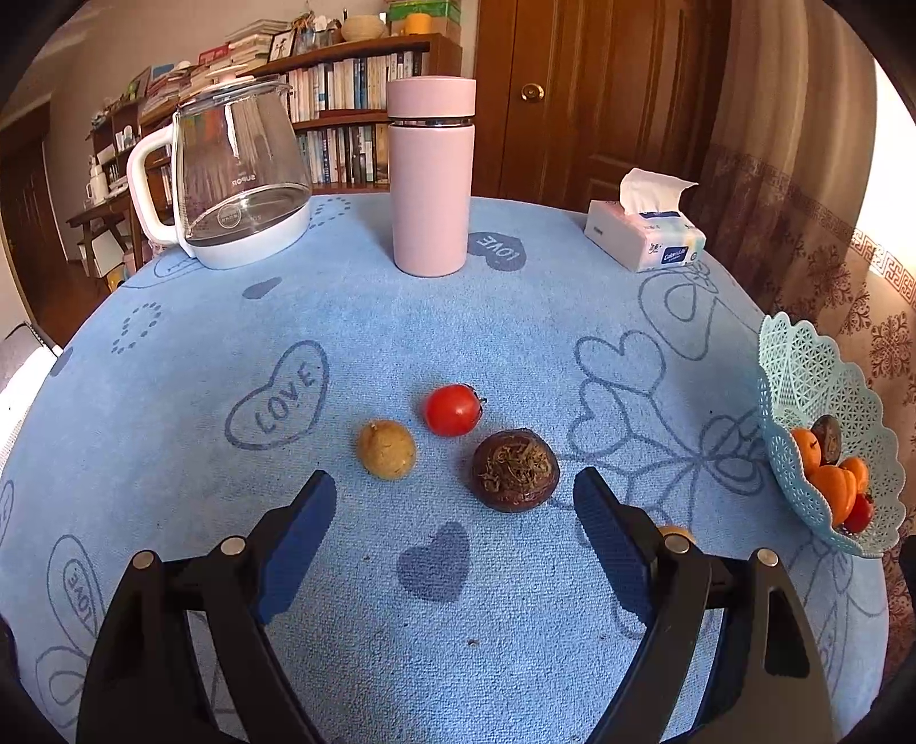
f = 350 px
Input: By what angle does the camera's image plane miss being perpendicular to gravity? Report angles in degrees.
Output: 43°
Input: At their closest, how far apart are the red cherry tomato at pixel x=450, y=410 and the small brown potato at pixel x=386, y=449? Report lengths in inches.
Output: 0.6 in
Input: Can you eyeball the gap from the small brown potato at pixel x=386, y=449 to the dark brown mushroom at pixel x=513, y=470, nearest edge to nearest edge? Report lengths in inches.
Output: 1.0 in
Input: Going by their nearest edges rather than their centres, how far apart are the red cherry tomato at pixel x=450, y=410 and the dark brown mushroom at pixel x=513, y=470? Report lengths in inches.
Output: 0.6 in
